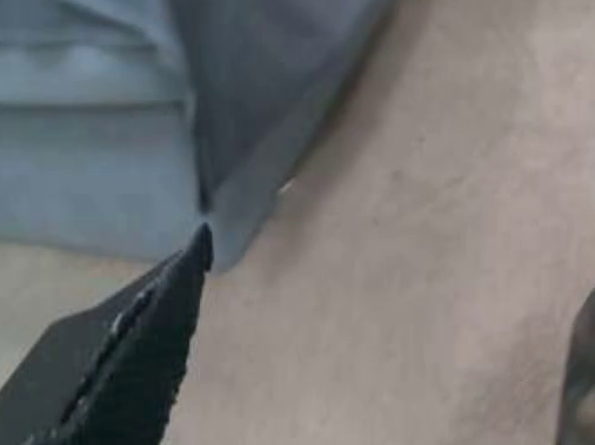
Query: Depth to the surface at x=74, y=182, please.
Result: 28.1 in
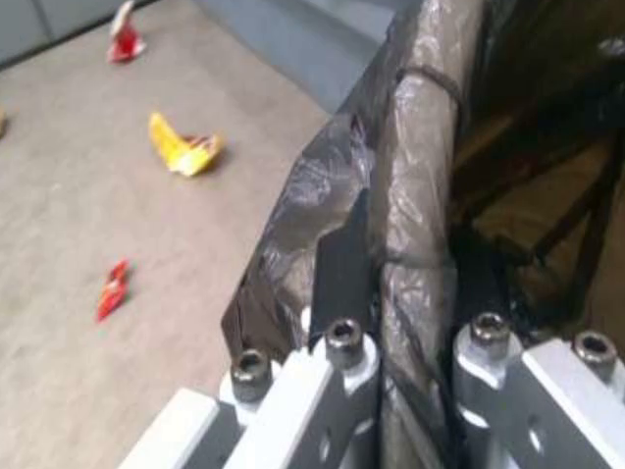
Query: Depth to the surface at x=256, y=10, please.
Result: 42.5 in
